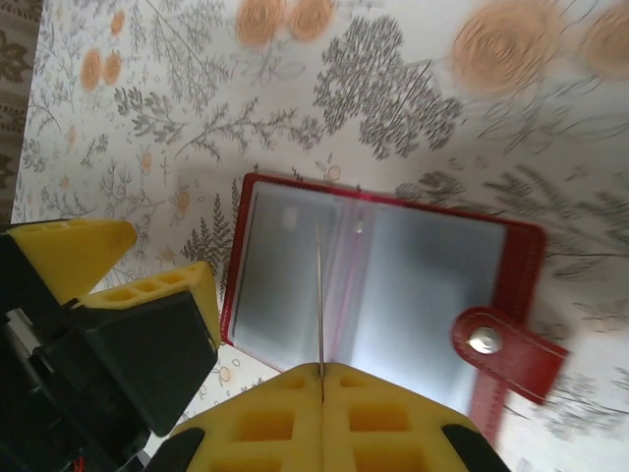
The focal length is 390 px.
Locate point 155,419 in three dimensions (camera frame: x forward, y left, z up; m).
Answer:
(0.145, 0.062, -0.070)

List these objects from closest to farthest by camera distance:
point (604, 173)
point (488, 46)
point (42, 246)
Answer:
1. point (604, 173)
2. point (488, 46)
3. point (42, 246)

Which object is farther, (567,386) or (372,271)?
(372,271)

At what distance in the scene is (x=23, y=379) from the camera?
0.443 ft

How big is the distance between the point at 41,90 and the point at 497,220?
488mm

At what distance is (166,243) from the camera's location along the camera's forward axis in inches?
11.04

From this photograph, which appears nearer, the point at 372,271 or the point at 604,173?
the point at 604,173

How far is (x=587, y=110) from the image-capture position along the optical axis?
0.14m

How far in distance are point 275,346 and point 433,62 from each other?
6.47 inches

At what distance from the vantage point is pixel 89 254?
22.6 cm

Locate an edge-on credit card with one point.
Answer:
[319, 295]

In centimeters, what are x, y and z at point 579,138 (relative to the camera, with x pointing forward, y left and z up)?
(13.8, -9.5, 3.5)

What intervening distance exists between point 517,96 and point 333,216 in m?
0.09

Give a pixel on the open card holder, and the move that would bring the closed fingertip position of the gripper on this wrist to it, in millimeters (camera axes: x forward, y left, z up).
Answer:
(413, 285), offset (78, -42, 13)

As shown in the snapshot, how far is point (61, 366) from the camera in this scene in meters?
0.12

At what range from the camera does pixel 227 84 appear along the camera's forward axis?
0.25 metres

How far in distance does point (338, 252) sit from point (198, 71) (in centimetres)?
17.1

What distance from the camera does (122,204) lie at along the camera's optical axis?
12.51 inches

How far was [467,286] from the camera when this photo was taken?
6.21 inches
